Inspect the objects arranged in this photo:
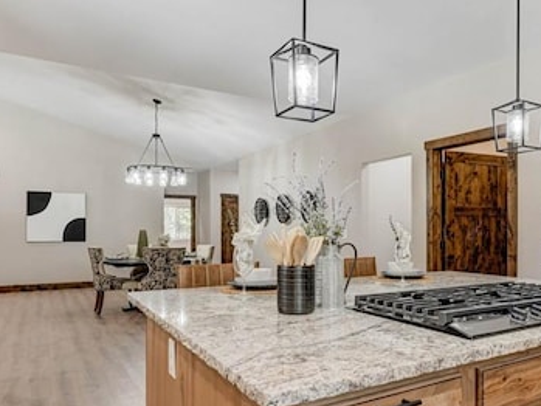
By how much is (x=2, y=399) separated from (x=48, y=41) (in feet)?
9.02

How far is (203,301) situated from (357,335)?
0.79 meters

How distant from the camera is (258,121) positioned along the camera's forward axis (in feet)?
23.2

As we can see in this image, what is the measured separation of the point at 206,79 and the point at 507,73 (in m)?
2.81

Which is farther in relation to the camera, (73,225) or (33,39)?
(73,225)

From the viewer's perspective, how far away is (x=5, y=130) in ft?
31.5

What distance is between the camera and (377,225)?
5870mm

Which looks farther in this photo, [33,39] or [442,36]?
[33,39]

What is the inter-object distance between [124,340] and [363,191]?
3159 mm

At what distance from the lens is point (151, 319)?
72.6 inches

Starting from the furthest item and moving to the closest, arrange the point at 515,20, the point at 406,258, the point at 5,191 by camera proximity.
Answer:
the point at 5,191
the point at 515,20
the point at 406,258

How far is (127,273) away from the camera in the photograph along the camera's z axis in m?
8.93

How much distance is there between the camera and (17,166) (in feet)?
31.6

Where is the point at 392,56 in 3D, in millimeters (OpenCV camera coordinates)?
(1057, -1240, 4021)

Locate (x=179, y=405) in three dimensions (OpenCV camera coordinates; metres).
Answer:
(-0.28, 0.65, 1.55)

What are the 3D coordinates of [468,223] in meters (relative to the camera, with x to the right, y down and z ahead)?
(2.10, 0.22, 4.78)

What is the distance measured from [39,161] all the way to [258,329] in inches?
372

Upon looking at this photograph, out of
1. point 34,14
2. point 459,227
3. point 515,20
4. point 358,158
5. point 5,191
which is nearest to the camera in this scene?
point 515,20

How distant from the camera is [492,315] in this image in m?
1.37

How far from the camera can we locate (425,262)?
15.1 ft

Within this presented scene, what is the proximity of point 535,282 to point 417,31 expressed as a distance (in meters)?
2.13

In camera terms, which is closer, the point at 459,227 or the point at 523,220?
the point at 523,220

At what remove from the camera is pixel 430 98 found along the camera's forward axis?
15.1ft
